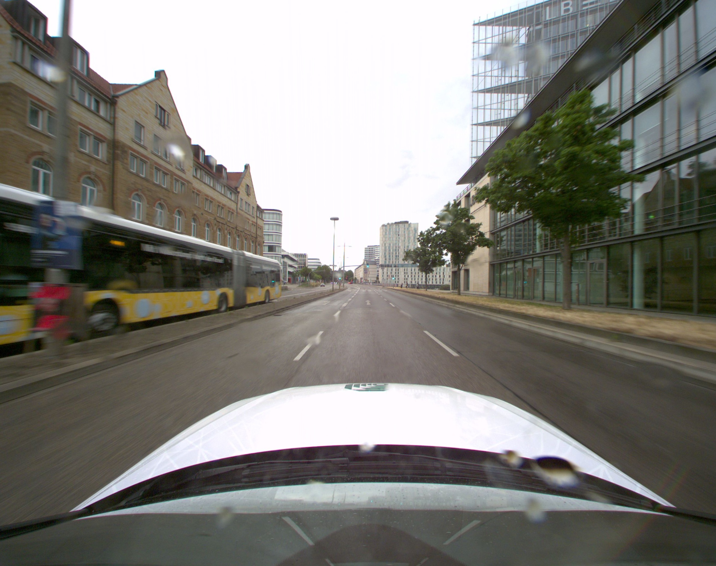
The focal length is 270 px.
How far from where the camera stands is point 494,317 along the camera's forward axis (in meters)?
10.9

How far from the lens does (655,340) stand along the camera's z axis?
17.2 ft

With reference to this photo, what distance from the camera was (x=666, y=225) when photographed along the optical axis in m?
15.5

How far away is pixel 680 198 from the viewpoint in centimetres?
1397

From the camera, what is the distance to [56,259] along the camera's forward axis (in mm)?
4724

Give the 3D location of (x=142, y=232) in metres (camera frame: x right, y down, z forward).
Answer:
(-6.89, -1.50, 8.39)

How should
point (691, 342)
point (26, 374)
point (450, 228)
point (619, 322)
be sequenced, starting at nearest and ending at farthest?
point (26, 374) → point (691, 342) → point (619, 322) → point (450, 228)

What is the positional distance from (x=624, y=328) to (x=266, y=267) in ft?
59.2

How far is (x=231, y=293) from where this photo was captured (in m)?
13.7

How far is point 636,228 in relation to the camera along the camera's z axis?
49.6 feet

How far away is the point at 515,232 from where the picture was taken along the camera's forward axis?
27442mm

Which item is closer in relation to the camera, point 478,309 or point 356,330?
point 356,330

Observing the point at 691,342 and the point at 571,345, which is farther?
the point at 571,345

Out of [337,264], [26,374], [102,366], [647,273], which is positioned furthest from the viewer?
[337,264]

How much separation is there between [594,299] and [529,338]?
1856 cm

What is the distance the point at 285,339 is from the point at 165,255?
554 cm

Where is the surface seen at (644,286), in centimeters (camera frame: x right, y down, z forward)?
(1613, 28, 1538)

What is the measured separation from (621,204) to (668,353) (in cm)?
1331

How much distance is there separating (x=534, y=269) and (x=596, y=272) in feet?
14.6

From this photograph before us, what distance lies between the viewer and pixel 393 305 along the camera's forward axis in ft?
60.0

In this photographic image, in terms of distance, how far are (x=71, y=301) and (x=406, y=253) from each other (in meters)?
40.4

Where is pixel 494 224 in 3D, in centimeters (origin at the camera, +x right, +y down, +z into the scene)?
(1574, -670, 3196)

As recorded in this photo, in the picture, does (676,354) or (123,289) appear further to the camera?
(123,289)
